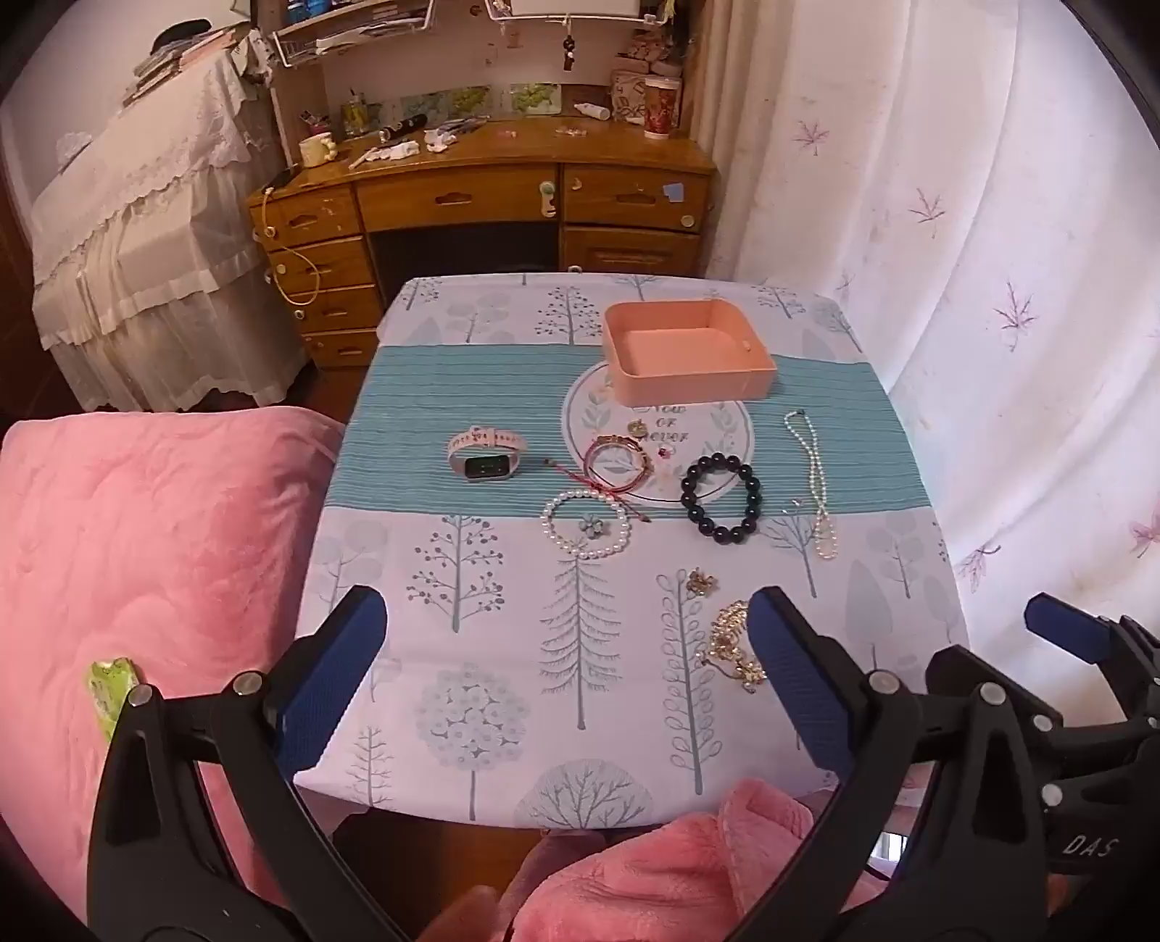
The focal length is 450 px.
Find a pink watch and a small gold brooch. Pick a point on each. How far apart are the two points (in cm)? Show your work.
Pink watch: at (486, 456), depth ~ 38.3 cm
Small gold brooch: at (702, 580), depth ~ 34.3 cm
Offset across the image ~ 20.7 cm
Depth offset = 38.3 - 34.3 = 4.0 cm
Straight-line distance = sqrt(offset across the image**2 + depth offset**2) = sqrt(20.7**2 + 4.0**2) = 21.1 cm
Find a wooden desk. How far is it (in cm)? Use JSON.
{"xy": [494, 196], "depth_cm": 85.9}
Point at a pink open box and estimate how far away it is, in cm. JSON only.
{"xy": [687, 351], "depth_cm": 50.5}
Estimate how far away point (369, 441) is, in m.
0.424
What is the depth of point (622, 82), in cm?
94.6
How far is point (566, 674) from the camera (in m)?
0.306
